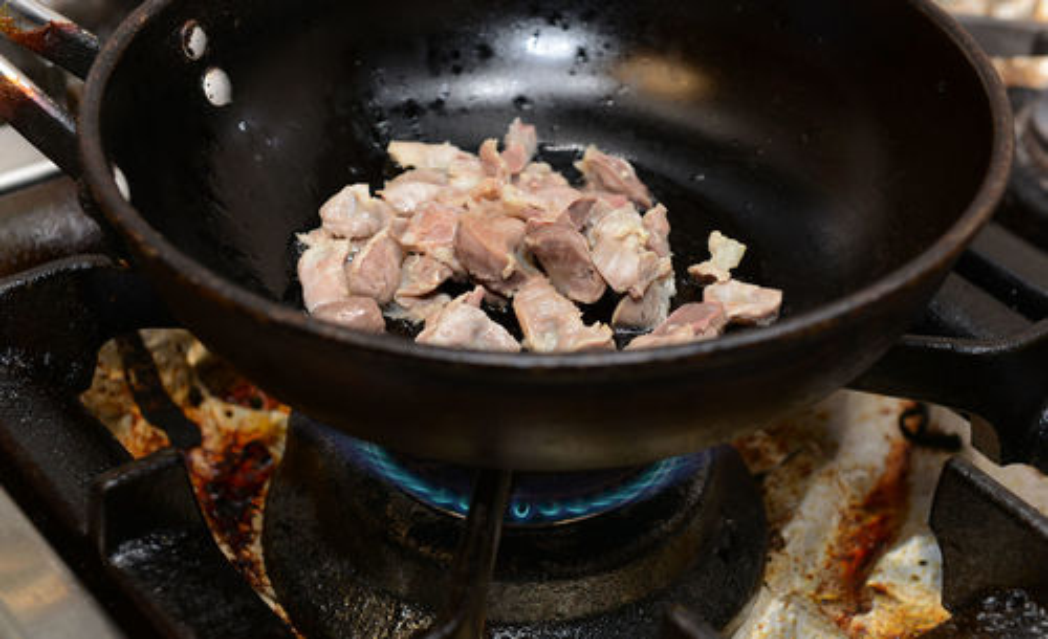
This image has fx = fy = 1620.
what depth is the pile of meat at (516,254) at The depth is 528 millimetres.
